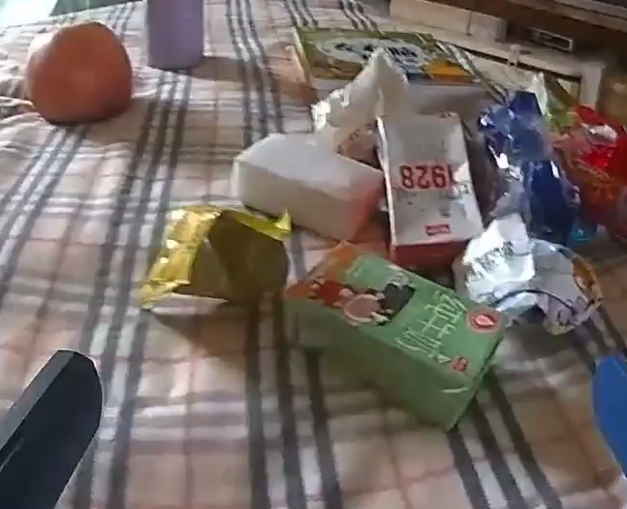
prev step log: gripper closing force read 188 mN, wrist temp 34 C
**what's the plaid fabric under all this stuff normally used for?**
It's normally used to cover a surface such as a table or bed.

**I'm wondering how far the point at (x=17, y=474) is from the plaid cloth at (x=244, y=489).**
5.6 inches

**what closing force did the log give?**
188 mN

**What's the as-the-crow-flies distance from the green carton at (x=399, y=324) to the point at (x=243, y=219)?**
3.2 inches

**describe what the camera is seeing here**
A plaid cloth with a green box, a white box marked 928, a plain white block, crumpled shiny wrappers and a round orange object on it, with gripper tips at the lower edges.

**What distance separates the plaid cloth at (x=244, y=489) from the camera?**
8.2 inches

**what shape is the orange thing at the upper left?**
It's roughly round, like a ball.

